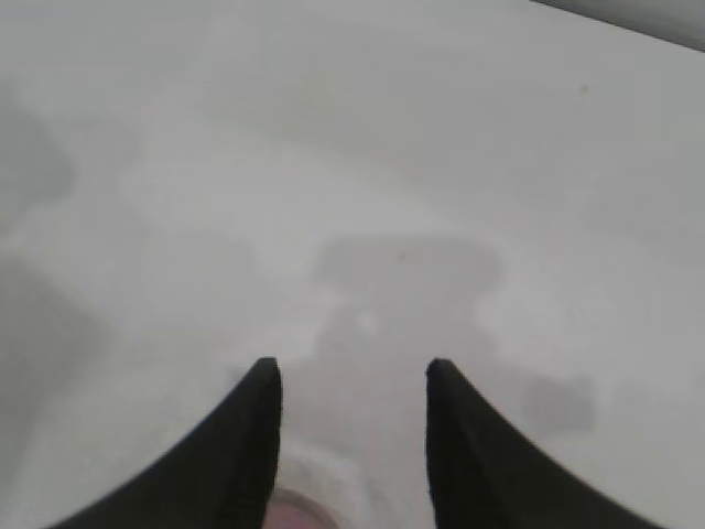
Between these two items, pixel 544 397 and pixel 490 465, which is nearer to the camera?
pixel 490 465

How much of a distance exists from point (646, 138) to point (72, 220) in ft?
0.975

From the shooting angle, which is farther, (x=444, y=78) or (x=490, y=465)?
(x=444, y=78)

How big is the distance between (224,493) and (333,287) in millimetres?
213

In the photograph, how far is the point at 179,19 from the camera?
1.035 feet

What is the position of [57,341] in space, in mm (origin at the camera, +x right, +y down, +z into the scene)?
(-152, 45, 290)

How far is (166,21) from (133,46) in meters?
0.023

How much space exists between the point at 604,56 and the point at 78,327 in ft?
0.993

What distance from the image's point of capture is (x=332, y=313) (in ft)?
0.926

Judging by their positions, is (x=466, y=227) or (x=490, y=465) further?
(x=466, y=227)

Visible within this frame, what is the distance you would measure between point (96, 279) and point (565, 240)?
0.238 metres

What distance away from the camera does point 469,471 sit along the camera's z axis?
0.088 metres

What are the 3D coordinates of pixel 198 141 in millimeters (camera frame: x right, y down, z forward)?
(-84, -59, 303)

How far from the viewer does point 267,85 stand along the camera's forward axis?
0.305 m

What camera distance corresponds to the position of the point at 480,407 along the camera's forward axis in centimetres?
9.9

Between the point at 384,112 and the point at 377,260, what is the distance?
0.078 metres

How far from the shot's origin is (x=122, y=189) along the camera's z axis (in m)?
0.302

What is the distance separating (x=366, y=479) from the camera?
26.7 cm

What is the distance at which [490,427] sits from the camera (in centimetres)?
9.2

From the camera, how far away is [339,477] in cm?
26.9

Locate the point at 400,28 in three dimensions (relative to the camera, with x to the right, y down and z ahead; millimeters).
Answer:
(24, -120, 305)
